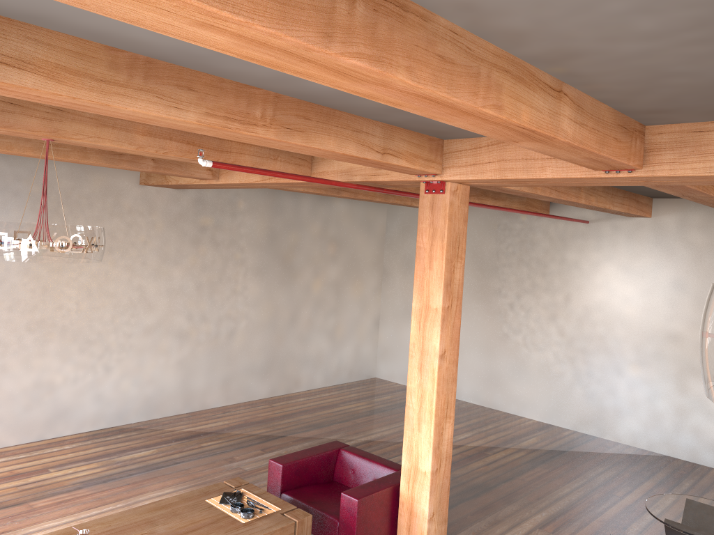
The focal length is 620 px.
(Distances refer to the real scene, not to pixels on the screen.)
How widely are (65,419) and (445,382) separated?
4.95 metres

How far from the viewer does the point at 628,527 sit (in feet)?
19.4

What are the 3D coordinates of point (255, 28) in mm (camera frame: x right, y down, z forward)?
(-262, -543, 1594)

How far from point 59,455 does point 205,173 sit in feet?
11.4

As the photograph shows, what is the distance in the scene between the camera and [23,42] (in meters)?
2.52

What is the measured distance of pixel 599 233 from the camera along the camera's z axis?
8.83m

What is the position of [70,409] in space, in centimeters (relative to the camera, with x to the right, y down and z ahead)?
(-343, 204, 741)

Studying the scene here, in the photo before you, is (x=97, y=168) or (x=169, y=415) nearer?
(x=97, y=168)

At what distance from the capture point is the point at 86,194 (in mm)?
7410

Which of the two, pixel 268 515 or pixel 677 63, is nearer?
pixel 677 63

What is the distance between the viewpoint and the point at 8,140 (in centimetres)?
517

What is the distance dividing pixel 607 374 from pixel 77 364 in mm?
7009

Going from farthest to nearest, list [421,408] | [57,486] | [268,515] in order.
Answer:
[57,486] > [421,408] > [268,515]

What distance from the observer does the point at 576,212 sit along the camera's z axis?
29.8 ft

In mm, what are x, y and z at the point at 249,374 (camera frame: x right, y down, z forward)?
(-1623, 2056, 9368)

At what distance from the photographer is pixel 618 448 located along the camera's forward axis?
826cm

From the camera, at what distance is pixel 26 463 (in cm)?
648

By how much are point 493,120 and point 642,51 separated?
2.00ft

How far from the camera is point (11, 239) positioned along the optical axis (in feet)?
12.4

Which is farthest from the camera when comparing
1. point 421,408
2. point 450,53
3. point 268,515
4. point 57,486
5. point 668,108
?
point 57,486

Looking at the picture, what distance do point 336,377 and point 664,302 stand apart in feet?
17.6

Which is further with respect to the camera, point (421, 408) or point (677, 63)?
point (421, 408)

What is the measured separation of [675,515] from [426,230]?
259cm
